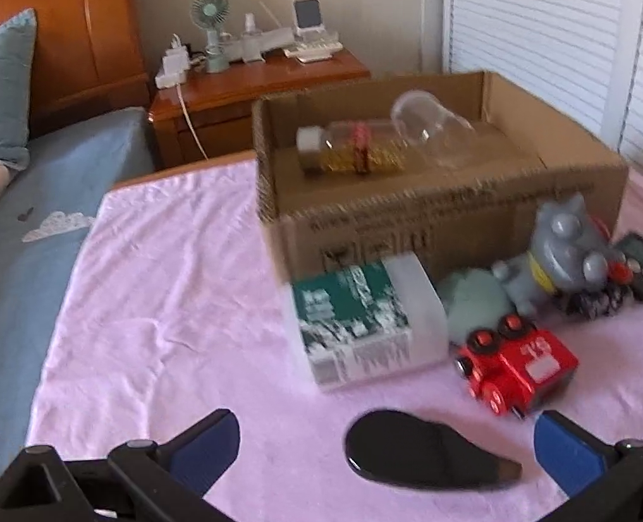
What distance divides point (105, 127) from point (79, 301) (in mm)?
725

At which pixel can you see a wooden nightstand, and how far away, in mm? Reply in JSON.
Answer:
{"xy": [260, 81], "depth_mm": 955}

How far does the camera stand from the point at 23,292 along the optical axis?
519 mm

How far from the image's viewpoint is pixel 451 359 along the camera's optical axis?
26.1 centimetres

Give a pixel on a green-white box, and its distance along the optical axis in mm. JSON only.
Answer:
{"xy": [361, 315], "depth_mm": 242}

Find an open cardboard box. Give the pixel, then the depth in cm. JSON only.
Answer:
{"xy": [456, 233], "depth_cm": 28.2}

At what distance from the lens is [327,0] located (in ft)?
3.91

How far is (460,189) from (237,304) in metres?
0.17

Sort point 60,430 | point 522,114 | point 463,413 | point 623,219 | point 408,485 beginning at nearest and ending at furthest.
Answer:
point 408,485
point 463,413
point 60,430
point 623,219
point 522,114

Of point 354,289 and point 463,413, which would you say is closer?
point 463,413

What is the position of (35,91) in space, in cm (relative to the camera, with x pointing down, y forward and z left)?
(-43.2, 96.6, 72.6)

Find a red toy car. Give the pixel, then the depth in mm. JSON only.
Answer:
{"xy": [516, 363], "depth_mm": 220}

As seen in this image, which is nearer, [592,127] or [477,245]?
[477,245]

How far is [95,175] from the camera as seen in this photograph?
2.492 feet

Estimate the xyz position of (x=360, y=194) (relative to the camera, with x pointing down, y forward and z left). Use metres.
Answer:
(-0.054, 0.382, -0.031)

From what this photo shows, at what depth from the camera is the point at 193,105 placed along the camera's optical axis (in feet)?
3.01

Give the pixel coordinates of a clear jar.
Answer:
(434, 129)

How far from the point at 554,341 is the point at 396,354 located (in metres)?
0.09

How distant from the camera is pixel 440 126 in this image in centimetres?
37.5

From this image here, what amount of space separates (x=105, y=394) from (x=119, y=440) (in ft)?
0.13

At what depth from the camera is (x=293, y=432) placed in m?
0.24

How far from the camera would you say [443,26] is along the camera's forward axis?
1256 millimetres
